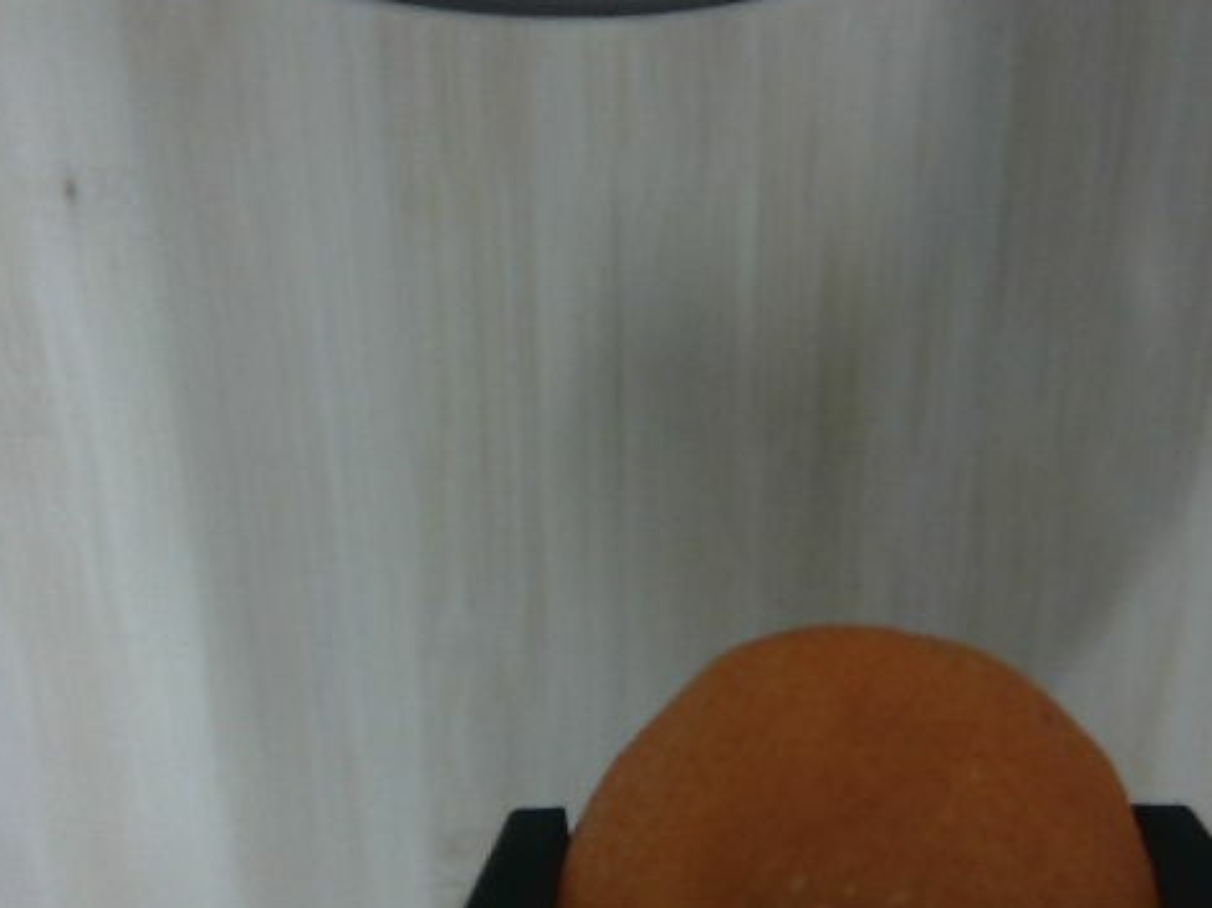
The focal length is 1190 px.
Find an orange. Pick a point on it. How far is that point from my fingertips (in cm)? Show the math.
Where the fingertips would meet: at (840, 859), depth ≈ 16.0 cm
Orange: at (862, 840), depth ≈ 11.9 cm
Ahead = object depth - fingertip depth = 11.9 - 16.0 = -4.1 cm
Right of the fingertips ≈ -0.1 cm
Down from the fingertips ≈ -1.7 cm
Straight-line distance = √(ahead² + right² + down²) = √((-4.1)² + (-0.1)² + (-1.7)²) = 4.4 cm
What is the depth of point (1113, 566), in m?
0.207
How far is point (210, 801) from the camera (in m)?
0.221
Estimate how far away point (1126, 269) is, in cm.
19.0
